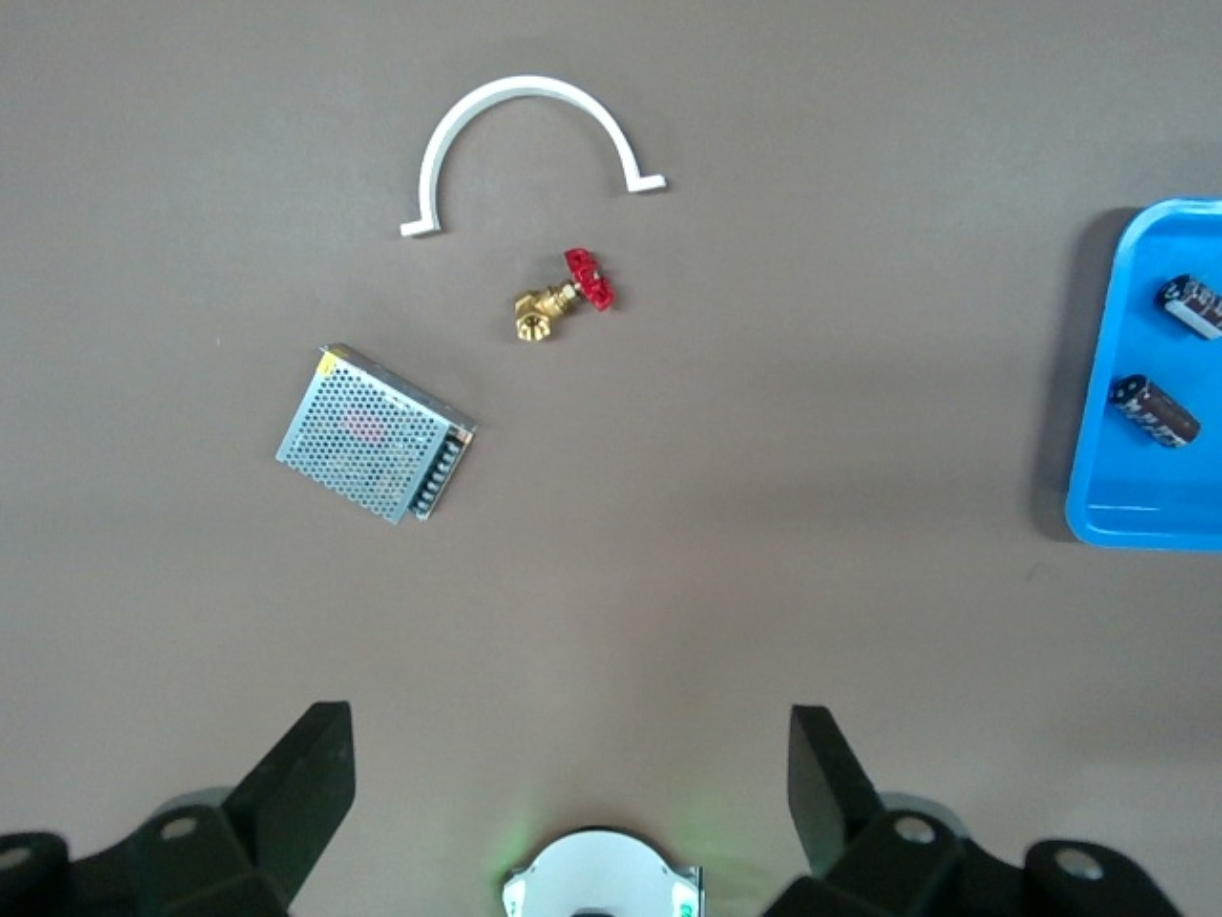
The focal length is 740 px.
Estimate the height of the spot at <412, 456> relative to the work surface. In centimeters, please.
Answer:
About 3 cm.
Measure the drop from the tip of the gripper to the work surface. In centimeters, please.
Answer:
About 45 cm.
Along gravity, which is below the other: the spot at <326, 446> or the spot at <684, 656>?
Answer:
The spot at <684, 656>.
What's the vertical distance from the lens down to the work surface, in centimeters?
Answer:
About 59 cm.
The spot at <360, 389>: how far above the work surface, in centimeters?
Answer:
About 4 cm.
